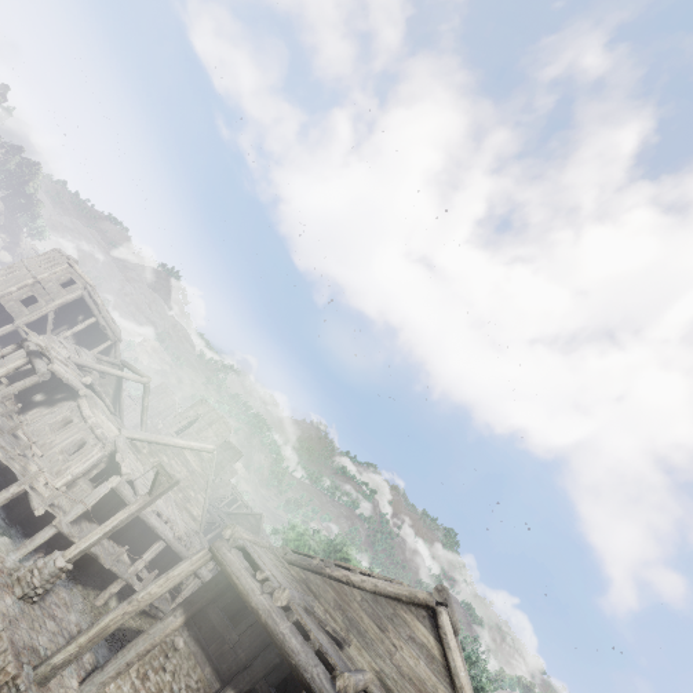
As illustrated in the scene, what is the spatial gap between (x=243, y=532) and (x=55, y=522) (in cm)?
852

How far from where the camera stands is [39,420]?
20.0 m

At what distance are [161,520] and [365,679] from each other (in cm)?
1243

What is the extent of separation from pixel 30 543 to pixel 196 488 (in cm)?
855

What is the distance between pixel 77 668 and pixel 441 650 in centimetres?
974

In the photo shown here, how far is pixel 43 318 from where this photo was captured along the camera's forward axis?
108ft

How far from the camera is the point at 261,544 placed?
12681mm

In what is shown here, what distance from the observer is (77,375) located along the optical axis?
21932 millimetres

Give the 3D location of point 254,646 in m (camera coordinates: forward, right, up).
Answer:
(11.28, -2.51, -8.07)

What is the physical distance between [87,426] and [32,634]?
10.6 m

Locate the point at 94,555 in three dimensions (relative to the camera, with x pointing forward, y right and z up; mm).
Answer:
(16435, -10034, -8332)

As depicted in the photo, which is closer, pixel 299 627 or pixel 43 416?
pixel 299 627

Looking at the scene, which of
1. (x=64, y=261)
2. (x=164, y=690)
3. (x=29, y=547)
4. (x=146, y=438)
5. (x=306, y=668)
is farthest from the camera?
(x=64, y=261)

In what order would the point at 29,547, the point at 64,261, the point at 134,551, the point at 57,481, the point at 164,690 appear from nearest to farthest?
the point at 164,690, the point at 29,547, the point at 57,481, the point at 134,551, the point at 64,261

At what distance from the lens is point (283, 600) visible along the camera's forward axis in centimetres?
1015

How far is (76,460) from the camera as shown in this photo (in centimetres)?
1762

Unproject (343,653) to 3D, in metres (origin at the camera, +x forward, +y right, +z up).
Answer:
(10.97, -0.11, -7.92)

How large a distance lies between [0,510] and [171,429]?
24.7 metres

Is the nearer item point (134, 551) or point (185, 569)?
point (185, 569)

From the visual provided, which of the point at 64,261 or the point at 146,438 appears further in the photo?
the point at 64,261

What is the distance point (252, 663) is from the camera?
425 inches

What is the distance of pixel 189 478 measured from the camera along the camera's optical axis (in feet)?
72.3

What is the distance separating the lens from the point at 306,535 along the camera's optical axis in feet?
115
